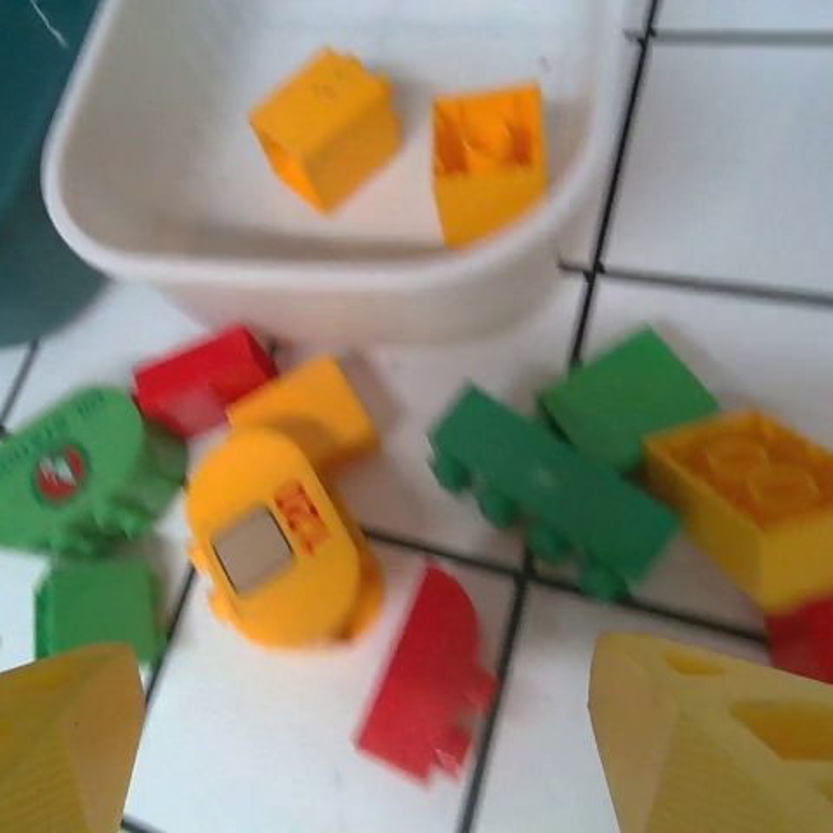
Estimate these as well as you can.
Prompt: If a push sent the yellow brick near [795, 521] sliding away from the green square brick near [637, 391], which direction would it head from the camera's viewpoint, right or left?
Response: right

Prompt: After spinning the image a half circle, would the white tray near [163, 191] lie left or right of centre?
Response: right

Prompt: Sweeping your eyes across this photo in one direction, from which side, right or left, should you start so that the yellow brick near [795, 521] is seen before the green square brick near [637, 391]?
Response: right

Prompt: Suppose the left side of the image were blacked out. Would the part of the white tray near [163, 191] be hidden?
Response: yes

